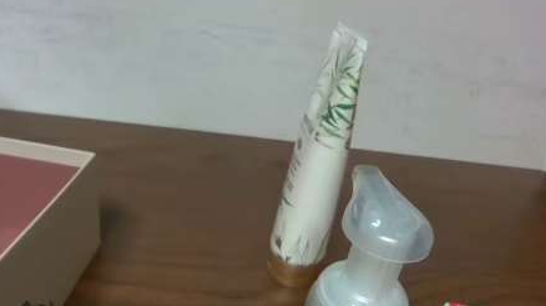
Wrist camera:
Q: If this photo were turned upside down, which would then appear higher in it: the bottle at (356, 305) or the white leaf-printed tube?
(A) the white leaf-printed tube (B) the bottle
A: B
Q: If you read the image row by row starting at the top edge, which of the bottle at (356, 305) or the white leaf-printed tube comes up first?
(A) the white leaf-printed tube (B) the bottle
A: A
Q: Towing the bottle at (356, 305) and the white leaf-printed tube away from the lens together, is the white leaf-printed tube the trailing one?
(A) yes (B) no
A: B
